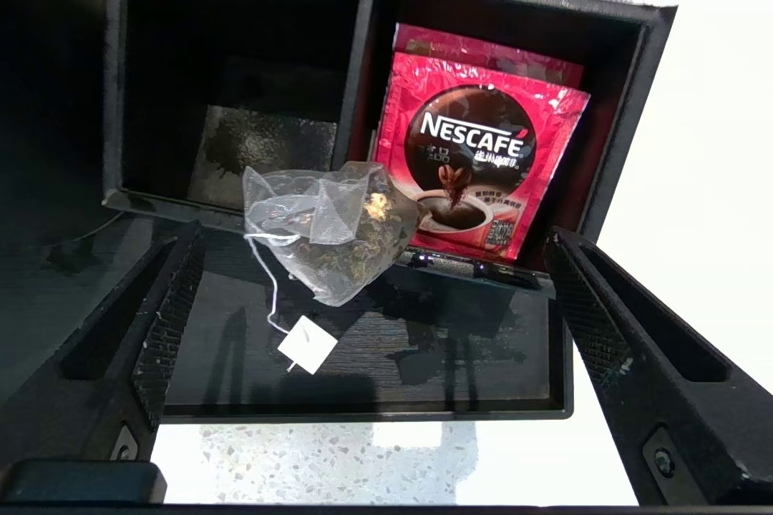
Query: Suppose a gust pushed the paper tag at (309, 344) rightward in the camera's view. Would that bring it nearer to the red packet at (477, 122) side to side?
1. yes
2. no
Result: 1
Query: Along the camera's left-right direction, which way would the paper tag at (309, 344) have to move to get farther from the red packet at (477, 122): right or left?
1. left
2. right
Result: 1
